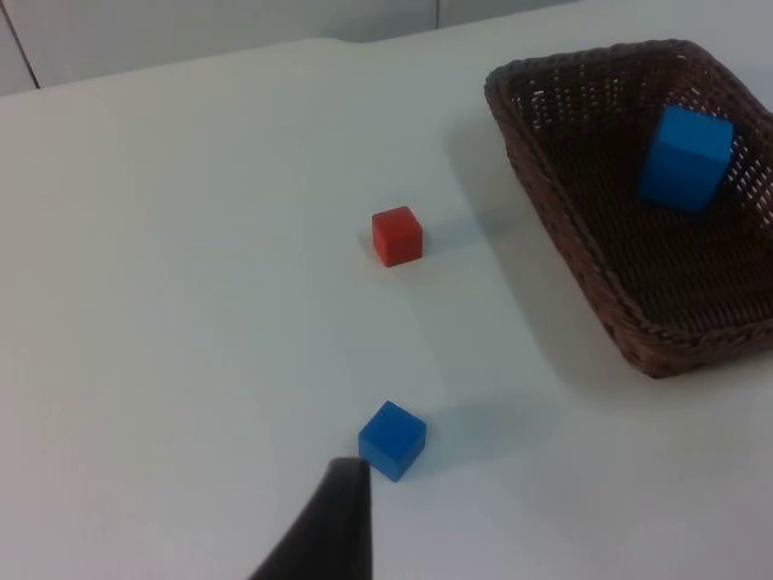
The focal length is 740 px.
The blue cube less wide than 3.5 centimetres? no
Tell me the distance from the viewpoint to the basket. 49.5 centimetres
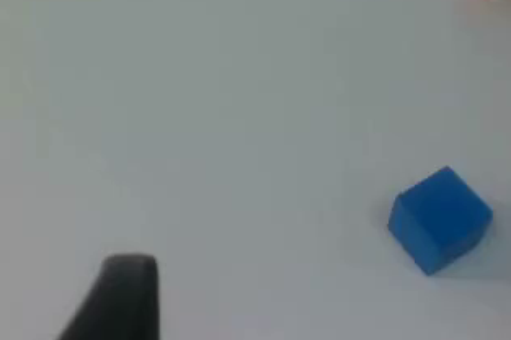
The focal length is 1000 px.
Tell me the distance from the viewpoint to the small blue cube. 41.8 centimetres
